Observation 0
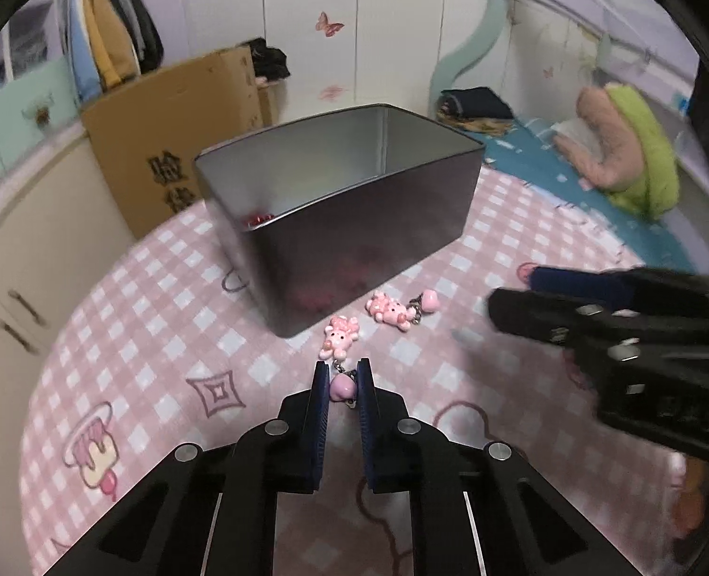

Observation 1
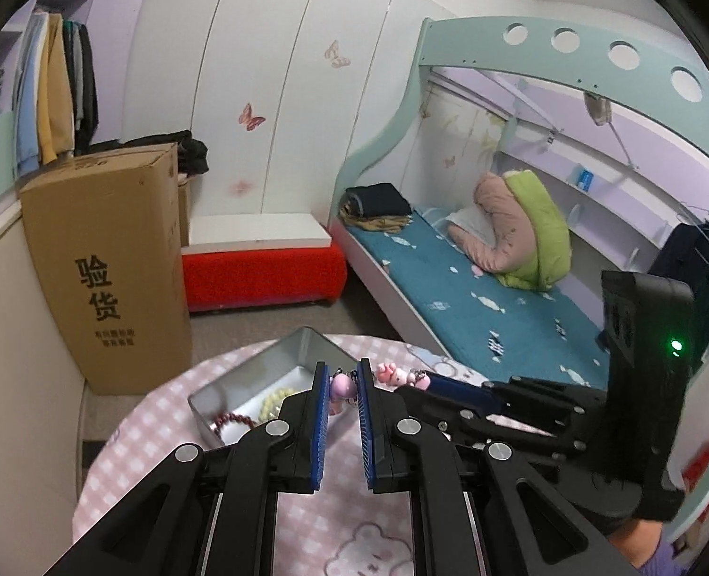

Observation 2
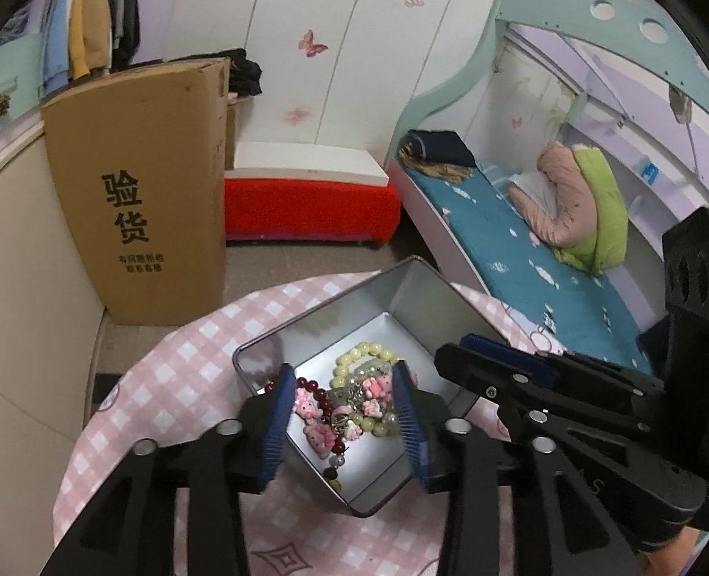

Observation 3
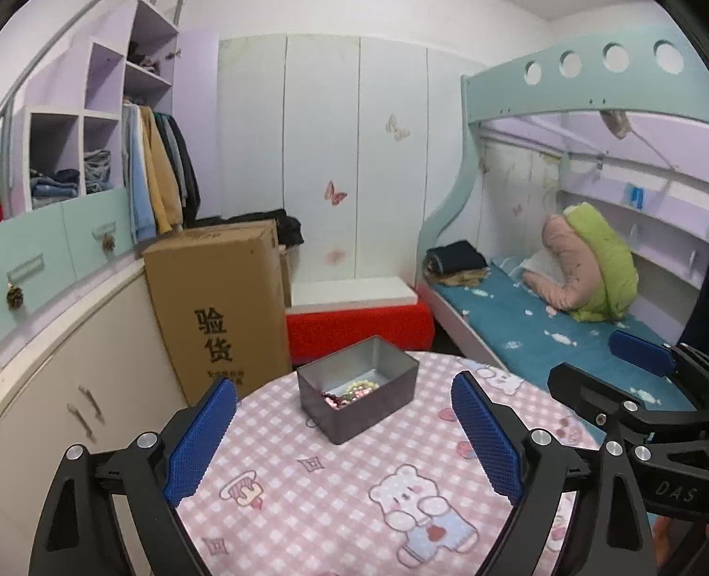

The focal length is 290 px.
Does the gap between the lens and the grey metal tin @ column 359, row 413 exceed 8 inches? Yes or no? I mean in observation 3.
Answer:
yes
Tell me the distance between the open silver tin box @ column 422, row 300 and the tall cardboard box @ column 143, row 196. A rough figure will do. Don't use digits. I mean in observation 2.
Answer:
twenty-seven inches
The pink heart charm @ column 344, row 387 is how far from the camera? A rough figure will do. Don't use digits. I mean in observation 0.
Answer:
five inches
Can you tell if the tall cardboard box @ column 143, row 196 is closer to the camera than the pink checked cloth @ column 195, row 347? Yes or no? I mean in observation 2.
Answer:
no
